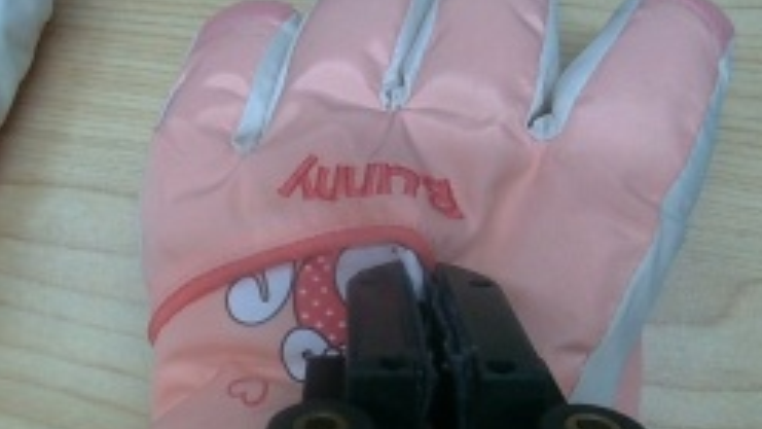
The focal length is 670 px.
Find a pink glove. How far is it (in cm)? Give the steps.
Pixel: (381, 131)
Endpoints: (145, 232), (675, 254)
Span in the image = √((675 - 145)² + (254 - 232)²) = 530 px
Real span ≈ 9.8 cm
Depth = focal length × real span / span in the image = 670 × 9.8 / 530 = 12.4 cm
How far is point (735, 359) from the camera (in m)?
0.14
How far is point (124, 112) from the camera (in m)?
0.17
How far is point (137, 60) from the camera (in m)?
0.17
